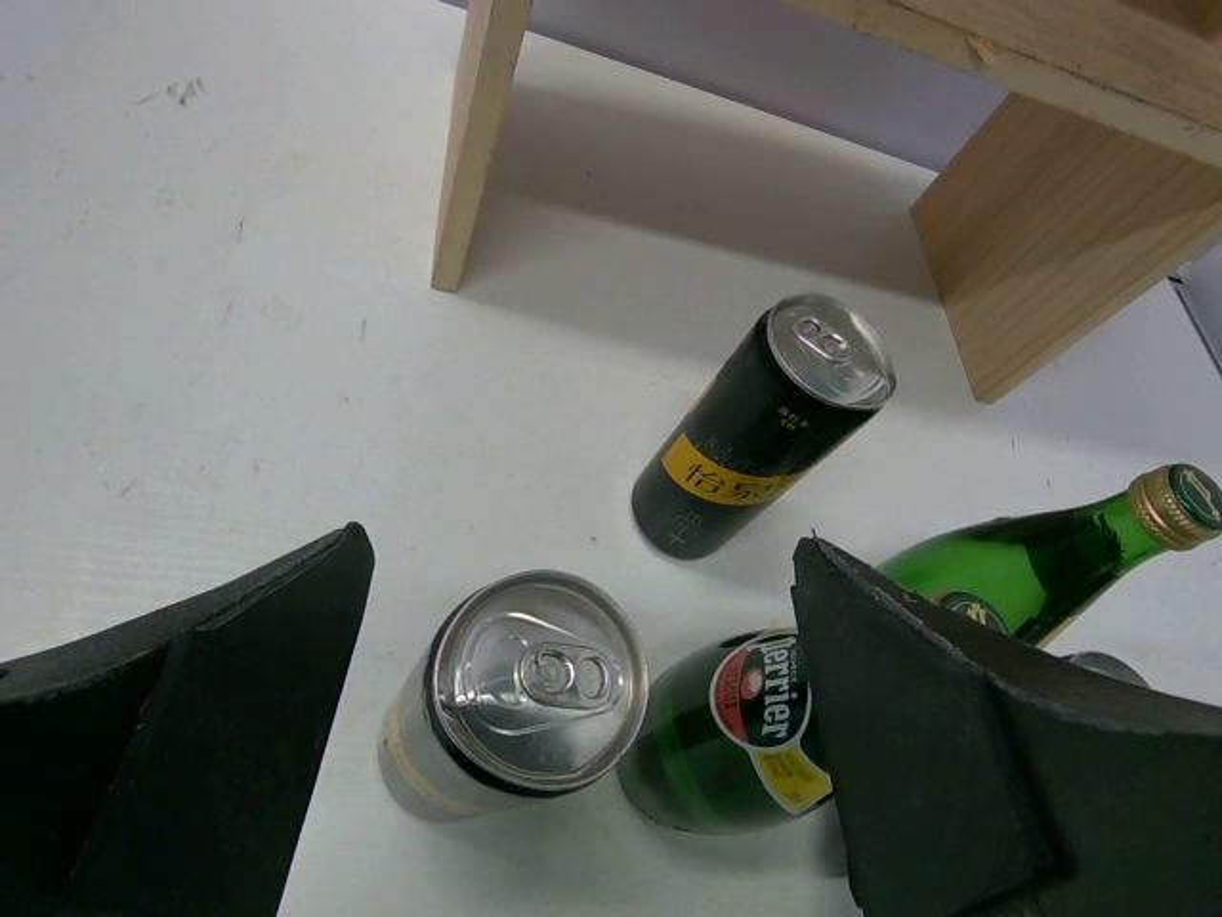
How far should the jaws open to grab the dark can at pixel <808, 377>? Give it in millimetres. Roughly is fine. roughly 53 mm
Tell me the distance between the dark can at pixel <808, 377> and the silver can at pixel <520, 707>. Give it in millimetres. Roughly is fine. roughly 158 mm
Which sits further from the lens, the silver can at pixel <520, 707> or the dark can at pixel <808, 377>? the dark can
